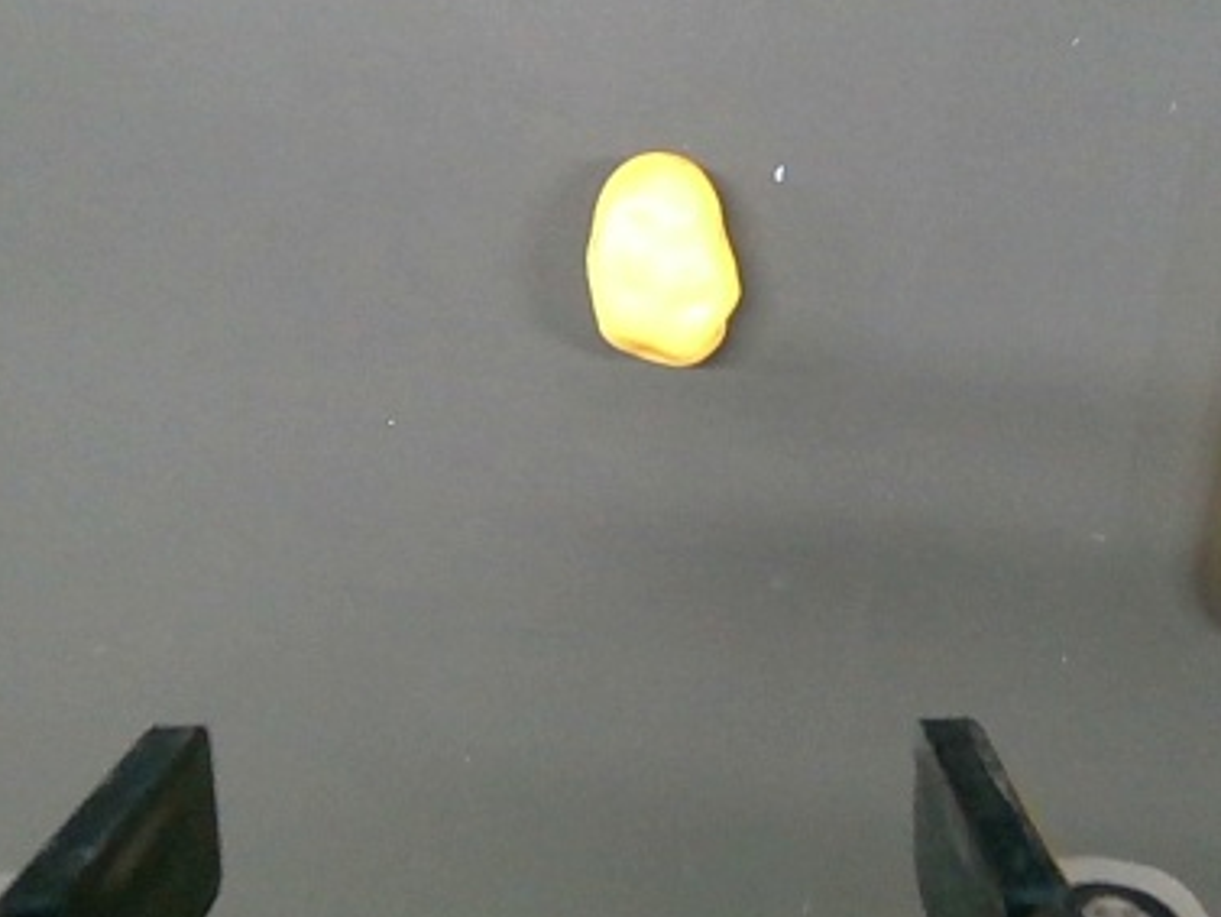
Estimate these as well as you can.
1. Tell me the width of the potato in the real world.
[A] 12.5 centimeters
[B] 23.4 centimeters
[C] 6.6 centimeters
C
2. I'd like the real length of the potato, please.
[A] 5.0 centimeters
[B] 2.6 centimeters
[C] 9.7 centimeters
C
